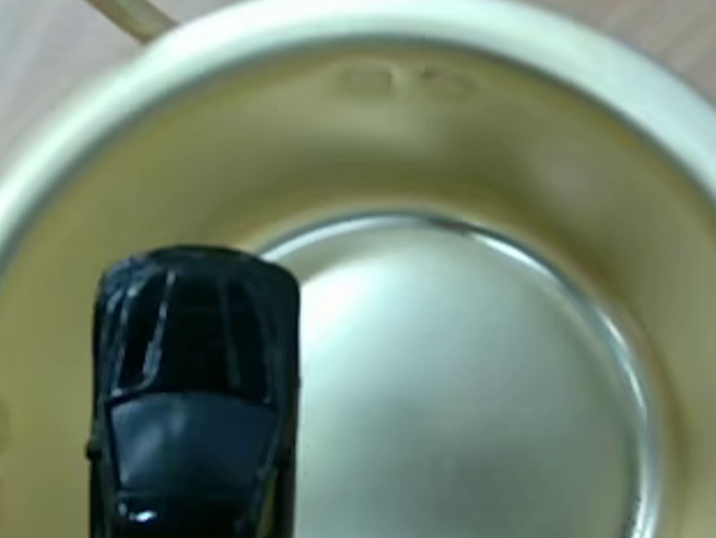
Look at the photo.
distance from the spot at [433, 54] to the small glossy black toy car at [197, 474] ... 87mm
which nearer the small glossy black toy car at [197, 474] vs the spot at [234, 148] ... The small glossy black toy car at [197, 474]
closer one (the spot at [197, 63], the spot at [56, 56]) ... The spot at [197, 63]
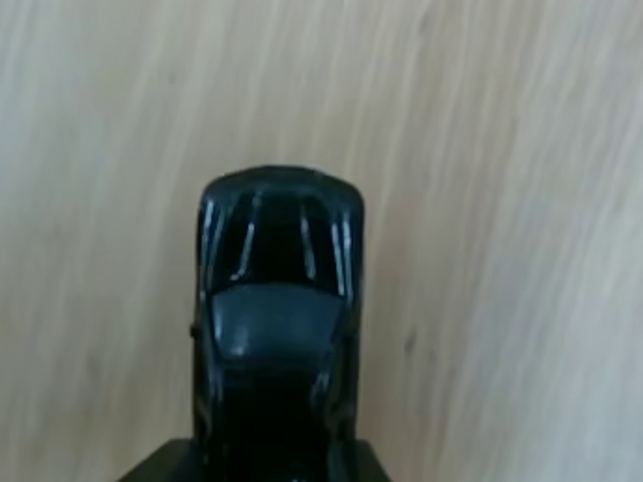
distance from the spot at [542, 189] to the spot at [301, 314] ... 65mm
which nearer the spot at [477, 90] vs the car at [275, 357] ... The car at [275, 357]
closer one (the spot at [161, 208], the spot at [221, 262]) ... The spot at [221, 262]
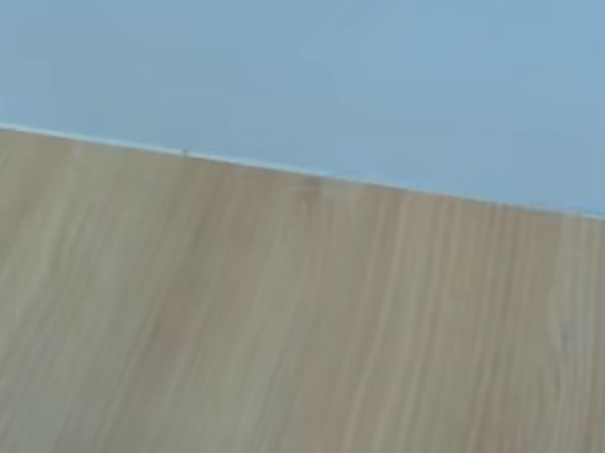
distance from the spot at [432, 365] to the spot at [563, 274] ... 81mm
which nearer the spot at [325, 318] vs the spot at [452, 29] ... The spot at [452, 29]
